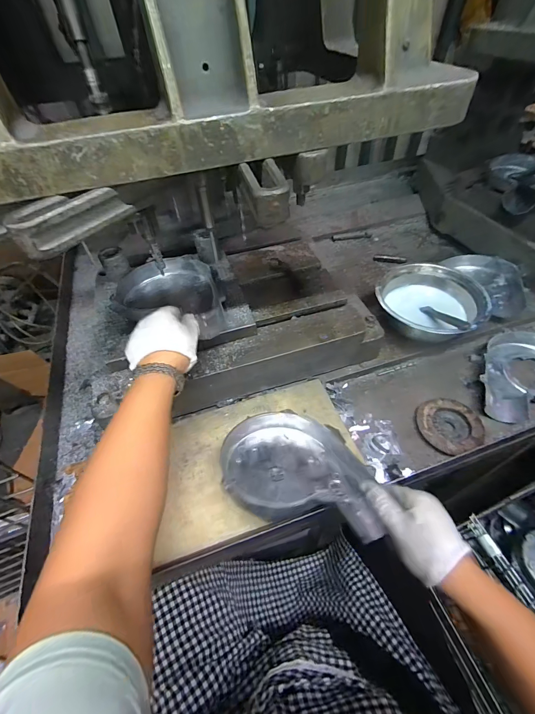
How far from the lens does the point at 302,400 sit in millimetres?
496

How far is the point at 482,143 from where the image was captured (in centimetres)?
86.2

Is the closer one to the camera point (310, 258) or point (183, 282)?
point (183, 282)

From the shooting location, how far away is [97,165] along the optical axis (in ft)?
0.786

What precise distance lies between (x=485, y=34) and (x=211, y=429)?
0.876m

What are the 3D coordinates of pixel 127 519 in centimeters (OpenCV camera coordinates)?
(-11.3, 13.1, 25.5)

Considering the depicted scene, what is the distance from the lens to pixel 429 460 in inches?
18.58

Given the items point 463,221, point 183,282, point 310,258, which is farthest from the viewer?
point 463,221

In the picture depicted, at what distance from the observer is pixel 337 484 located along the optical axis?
1.266 feet

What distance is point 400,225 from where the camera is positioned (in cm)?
89.0

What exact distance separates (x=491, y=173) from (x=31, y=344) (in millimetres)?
1506

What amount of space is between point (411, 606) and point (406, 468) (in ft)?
1.031

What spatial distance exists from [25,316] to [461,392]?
139.5 centimetres

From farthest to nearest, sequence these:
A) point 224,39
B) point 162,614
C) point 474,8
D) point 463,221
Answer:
point 474,8 → point 463,221 → point 162,614 → point 224,39

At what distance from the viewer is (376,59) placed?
0.264m

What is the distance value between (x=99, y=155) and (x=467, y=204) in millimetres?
855

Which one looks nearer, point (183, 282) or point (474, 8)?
point (183, 282)

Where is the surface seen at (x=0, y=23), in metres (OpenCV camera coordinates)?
(-0.322, -0.402, 0.381)

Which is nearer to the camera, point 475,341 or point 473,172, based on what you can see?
point 475,341

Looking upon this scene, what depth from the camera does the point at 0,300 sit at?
3.588 ft

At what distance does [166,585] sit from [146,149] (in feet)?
1.775

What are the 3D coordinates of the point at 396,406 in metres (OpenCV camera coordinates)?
(0.216, 0.083, 0.531)

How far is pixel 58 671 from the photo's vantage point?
16.4 centimetres
